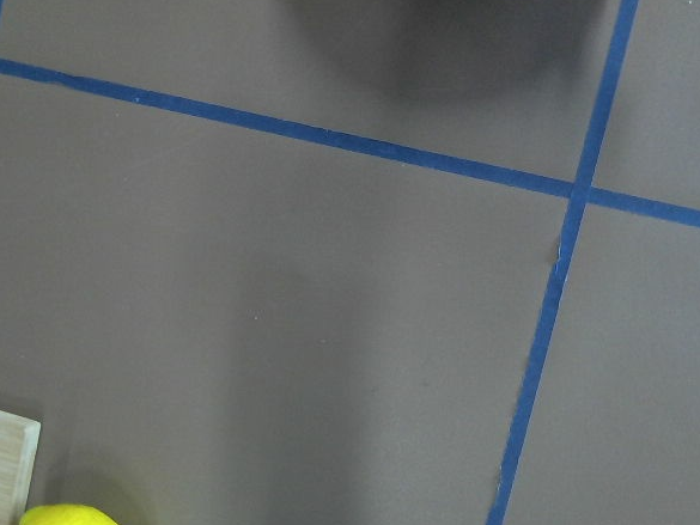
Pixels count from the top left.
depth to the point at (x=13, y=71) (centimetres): 37.2
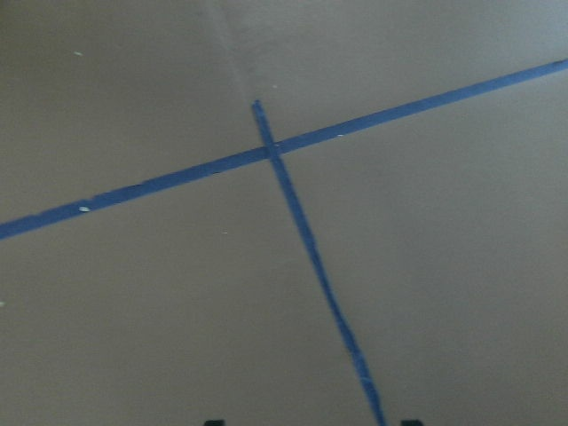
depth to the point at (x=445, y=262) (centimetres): 32.8
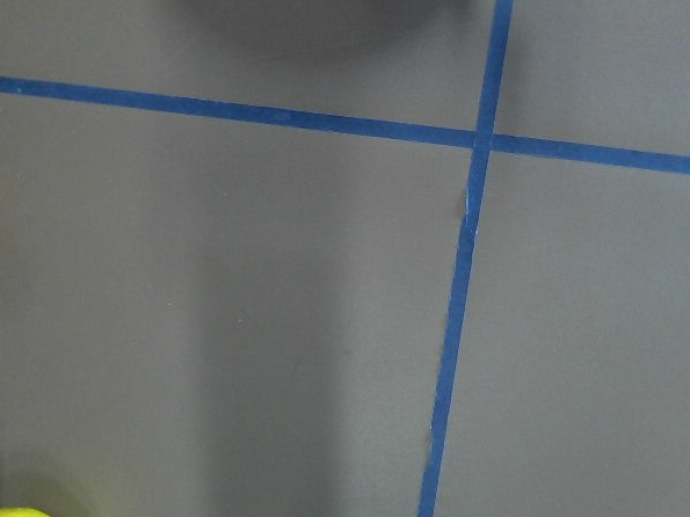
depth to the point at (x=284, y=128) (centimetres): 32.4
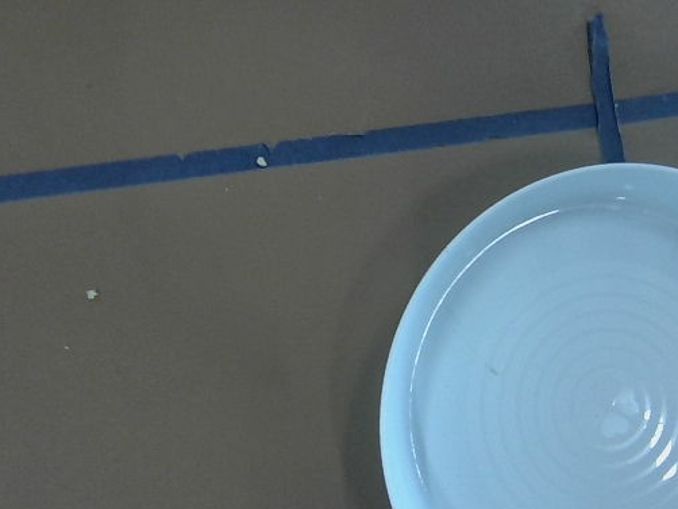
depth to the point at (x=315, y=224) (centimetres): 23.8
